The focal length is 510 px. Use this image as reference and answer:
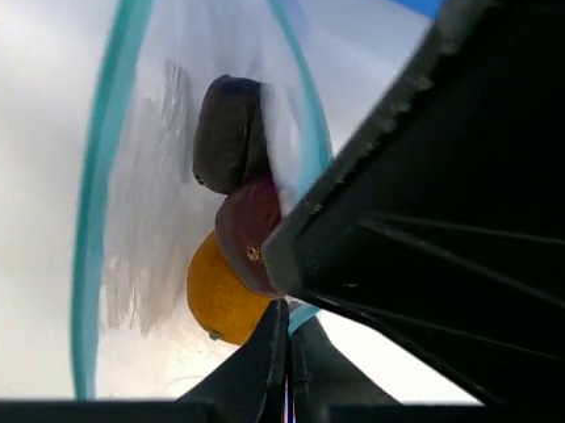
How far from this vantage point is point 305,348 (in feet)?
0.341

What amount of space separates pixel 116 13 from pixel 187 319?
171 mm

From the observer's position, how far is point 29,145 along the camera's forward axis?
0.931ft

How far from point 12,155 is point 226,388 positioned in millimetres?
249

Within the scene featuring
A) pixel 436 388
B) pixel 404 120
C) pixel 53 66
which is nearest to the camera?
pixel 404 120

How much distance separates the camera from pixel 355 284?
3.71 inches

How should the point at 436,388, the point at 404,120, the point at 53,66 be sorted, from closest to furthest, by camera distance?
the point at 404,120
the point at 53,66
the point at 436,388

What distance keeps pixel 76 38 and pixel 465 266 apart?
269 millimetres

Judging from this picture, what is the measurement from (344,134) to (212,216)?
0.088 meters

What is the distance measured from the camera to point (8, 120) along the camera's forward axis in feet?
0.926

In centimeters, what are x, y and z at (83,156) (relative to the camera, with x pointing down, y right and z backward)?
(-2.9, -10.9, -28.7)

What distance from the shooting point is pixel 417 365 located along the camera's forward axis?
310 millimetres

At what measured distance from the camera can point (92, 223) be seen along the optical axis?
0.293 meters

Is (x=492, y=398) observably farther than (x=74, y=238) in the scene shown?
No

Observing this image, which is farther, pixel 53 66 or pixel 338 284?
pixel 53 66

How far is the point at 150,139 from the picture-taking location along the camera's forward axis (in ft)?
0.947

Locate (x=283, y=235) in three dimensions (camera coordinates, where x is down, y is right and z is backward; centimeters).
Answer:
(0.5, 0.0, -10.1)

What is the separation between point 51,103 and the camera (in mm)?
284

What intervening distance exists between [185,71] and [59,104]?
0.230ft

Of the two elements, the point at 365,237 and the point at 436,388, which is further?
the point at 436,388

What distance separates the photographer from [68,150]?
0.286 m

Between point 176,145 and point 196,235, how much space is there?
51mm

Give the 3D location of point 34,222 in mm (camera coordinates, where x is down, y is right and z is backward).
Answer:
(6, -136, -286)
